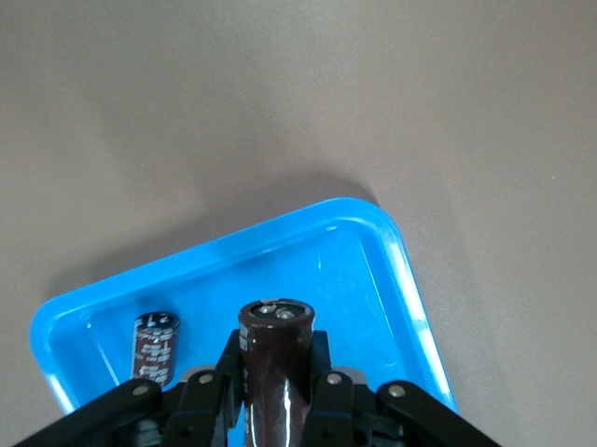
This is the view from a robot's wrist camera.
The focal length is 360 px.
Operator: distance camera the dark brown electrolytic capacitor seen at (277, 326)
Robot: I'd estimate 12.9 centimetres.
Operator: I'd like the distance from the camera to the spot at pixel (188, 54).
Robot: I'd say 23.2 centimetres.
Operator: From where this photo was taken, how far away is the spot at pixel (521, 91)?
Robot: Close to 22.3 centimetres.
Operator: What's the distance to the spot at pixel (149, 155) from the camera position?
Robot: Approximately 24.6 centimetres.
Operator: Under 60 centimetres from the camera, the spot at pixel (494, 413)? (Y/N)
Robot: Y.
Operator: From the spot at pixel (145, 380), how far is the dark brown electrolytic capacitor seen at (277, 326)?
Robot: Around 4.5 centimetres, point to point.
